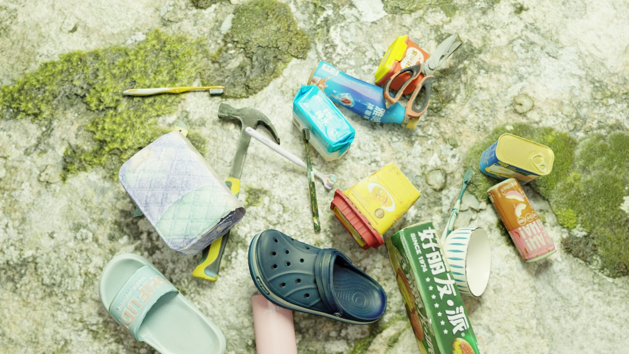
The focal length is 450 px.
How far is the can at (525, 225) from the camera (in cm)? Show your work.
Edges: (500, 182), (542, 258)
Physical size ≈ 15.7 cm
Size in the image = √((542 - 500)² + (258 - 182)²) = 87 px
Distance from the camera = focal length × physical size / size in the image = 450 × 15.7 / 87 = 81.2 cm
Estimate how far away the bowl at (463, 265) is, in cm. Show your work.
Edges: (459, 228), (481, 295)
Physical size ≈ 12.0 cm
Size in the image = √((481 - 459)² + (295 - 228)²) = 71 px
Distance from the camera = focal length × physical size / size in the image = 450 × 12.0 / 71 = 76.1 cm
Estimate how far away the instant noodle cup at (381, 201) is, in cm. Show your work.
Edges: (345, 228), (405, 176)
Physical size ≈ 13.6 cm
Size in the image = √((405 - 345)² + (228 - 176)²) = 79 px
Distance from the camera = focal length × physical size / size in the image = 450 × 13.6 / 79 = 77.5 cm
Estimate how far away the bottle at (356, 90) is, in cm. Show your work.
Edges: (312, 70), (415, 124)
Physical size ≈ 22.2 cm
Size in the image = √((415 - 312)² + (124 - 70)²) = 116 px
Distance from the camera = focal length × physical size / size in the image = 450 × 22.2 / 116 = 86.1 cm
